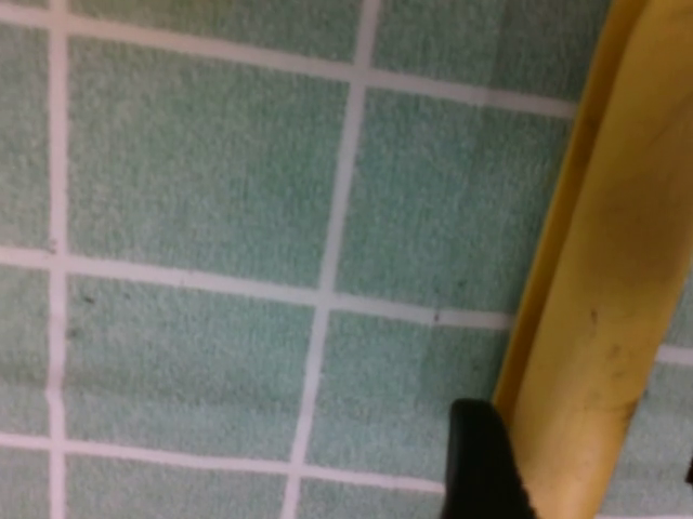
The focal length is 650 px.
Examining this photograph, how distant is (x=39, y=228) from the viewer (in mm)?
118

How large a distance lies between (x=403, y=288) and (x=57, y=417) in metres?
0.073

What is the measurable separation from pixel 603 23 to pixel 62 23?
89 millimetres

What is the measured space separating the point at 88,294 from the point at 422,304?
0.063 m

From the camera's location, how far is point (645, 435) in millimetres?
140

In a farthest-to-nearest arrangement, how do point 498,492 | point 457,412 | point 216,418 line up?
point 216,418, point 457,412, point 498,492

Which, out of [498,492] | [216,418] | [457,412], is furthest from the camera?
[216,418]

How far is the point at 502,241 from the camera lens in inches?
4.89

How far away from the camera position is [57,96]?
0.110 metres

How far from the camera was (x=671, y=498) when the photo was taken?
0.146 metres

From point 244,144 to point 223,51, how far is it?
15mm

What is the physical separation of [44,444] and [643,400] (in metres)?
0.122

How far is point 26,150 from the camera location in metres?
0.113

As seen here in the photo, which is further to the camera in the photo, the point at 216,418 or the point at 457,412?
the point at 216,418

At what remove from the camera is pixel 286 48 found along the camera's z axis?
0.361 ft

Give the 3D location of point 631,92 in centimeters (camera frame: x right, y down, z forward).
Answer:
(4.2, -2.7, 9.8)

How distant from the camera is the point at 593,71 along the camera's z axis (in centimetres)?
10.8

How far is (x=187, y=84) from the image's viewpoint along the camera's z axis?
0.363 ft

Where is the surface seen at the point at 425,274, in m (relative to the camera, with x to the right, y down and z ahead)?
(0.015, 0.000, 0.125)

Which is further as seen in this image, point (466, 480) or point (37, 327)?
point (37, 327)

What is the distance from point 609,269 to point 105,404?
9.6 centimetres

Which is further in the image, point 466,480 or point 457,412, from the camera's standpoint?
point 457,412

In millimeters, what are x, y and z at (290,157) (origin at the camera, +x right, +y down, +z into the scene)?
(-9, -21, 116)
